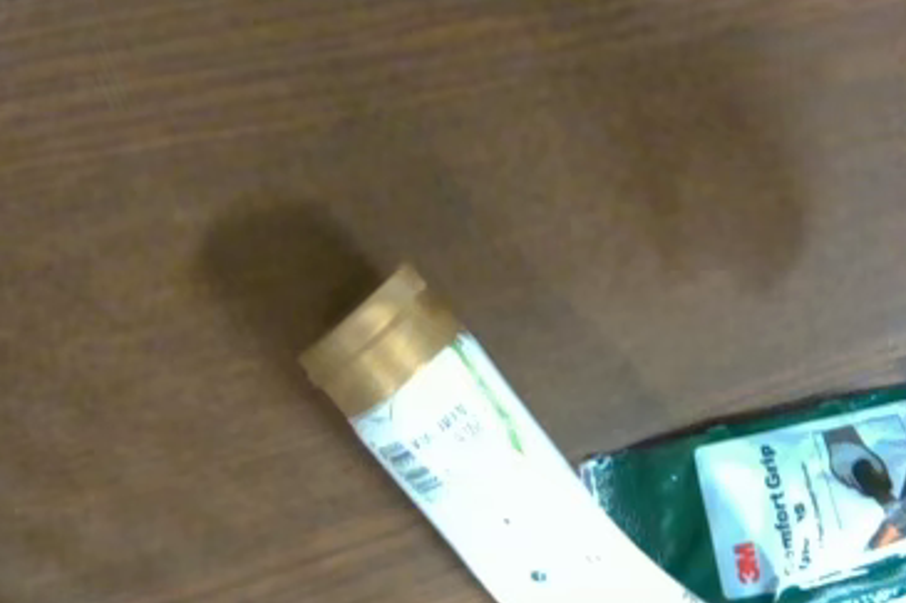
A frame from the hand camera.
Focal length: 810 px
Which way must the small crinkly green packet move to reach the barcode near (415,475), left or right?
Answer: left
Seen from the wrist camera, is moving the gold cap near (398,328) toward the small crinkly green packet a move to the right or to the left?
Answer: right
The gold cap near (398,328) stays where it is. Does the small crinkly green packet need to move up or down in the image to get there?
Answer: up
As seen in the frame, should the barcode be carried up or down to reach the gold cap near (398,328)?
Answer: up
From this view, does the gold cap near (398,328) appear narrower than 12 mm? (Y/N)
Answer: N
